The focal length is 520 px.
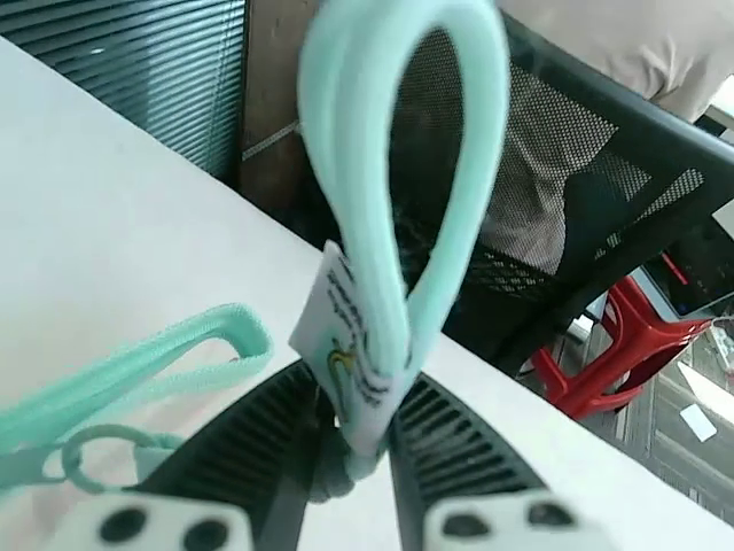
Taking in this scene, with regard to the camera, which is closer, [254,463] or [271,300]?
[254,463]

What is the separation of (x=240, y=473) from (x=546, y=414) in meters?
0.45

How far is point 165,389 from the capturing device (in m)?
0.38

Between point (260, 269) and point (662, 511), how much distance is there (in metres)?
0.42

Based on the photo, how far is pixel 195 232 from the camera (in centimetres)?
47.2

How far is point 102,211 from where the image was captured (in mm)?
451

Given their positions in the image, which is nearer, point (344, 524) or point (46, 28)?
point (344, 524)

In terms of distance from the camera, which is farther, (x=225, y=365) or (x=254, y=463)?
(x=225, y=365)

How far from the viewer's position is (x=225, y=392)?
39.5 cm

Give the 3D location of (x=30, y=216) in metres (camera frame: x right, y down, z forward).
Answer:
(-0.284, -0.048, 0.422)

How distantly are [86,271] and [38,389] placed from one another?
0.338 ft

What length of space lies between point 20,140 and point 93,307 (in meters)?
0.19

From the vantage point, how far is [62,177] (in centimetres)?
45.7

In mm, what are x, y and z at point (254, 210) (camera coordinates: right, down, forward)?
(-125, -65, 516)

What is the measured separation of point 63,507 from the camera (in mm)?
312

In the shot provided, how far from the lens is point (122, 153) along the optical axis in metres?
0.50

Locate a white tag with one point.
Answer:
(350, 357)

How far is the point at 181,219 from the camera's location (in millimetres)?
476
